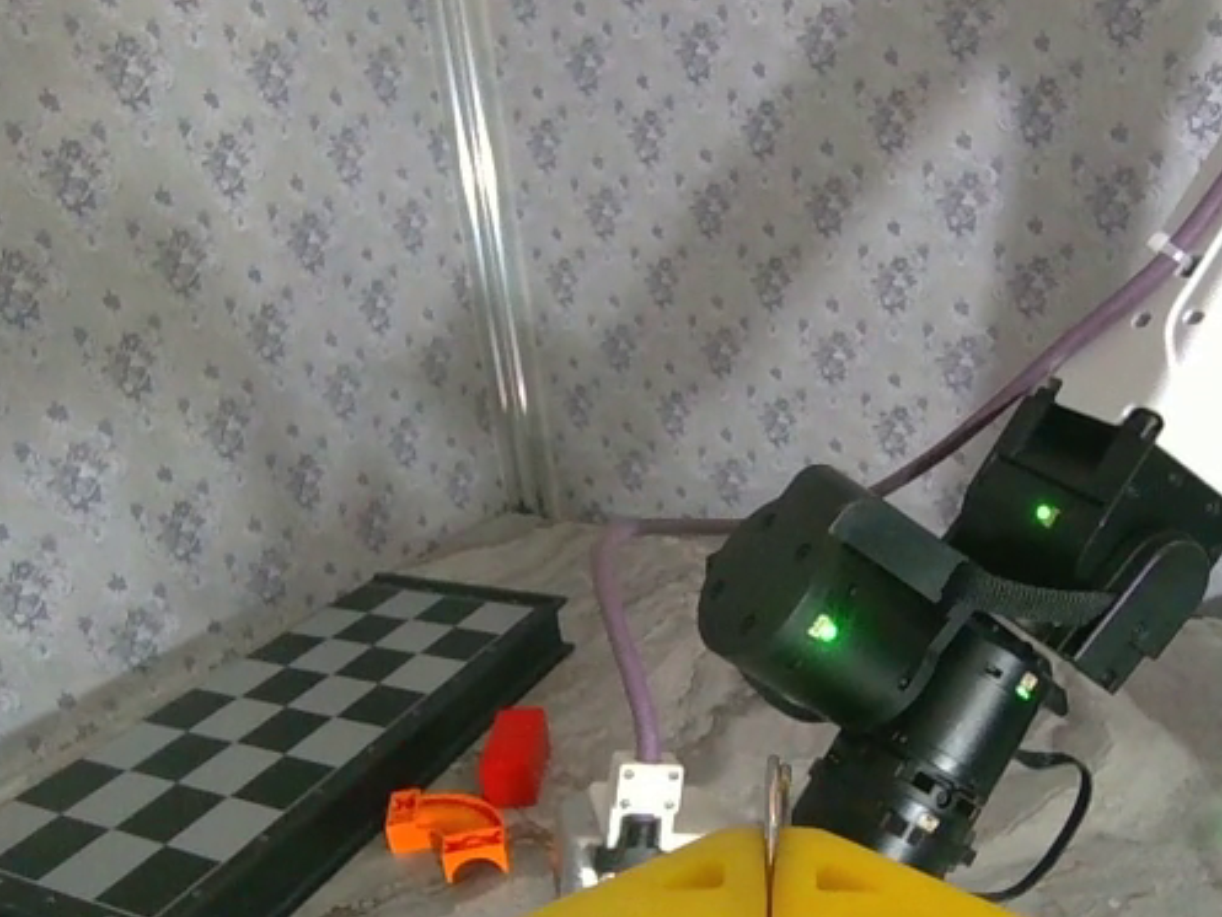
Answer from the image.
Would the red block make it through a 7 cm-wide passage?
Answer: yes
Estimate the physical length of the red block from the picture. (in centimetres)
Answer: I make the red block about 6.1 cm.
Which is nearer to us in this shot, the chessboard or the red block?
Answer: The chessboard.
